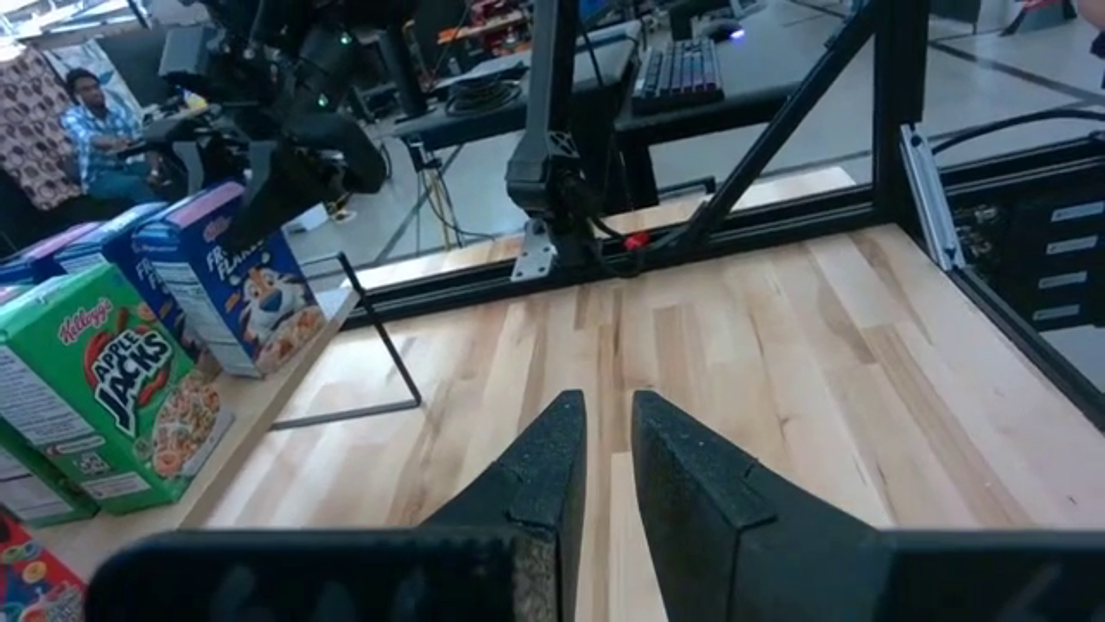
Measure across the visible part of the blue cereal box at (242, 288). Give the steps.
Physical size ≈ 12.6 cm
Edge pixels: (181, 203), (291, 356)
Size in pixels = √((291 - 181)² + (356 - 203)²) = 188 px
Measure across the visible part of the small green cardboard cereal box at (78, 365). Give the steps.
Physical size ≈ 12.9 cm
Edge pixels: (22, 295), (182, 495)
Size in pixels = √((182 - 22)² + (495 - 295)²) = 256 px
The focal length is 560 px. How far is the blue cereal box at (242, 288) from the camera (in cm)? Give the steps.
Depth = focal length · physical size / size in pixels = 560 · 12.6 / 188 = 37.5 cm
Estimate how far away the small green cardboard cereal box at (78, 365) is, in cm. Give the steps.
Depth = focal length · physical size / size in pixels = 560 · 12.9 / 256 = 28.2 cm
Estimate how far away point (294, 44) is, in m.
0.41
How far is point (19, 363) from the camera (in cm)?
25.4
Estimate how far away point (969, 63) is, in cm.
329.9
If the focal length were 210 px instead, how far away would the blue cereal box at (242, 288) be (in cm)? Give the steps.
Depth = focal length · physical size / size in pixels = 210 · 12.6 / 188 = 14.1 cm
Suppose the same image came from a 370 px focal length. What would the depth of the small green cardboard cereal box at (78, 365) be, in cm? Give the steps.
Depth = focal length · physical size / size in pixels = 370 · 12.9 / 256 = 18.6 cm
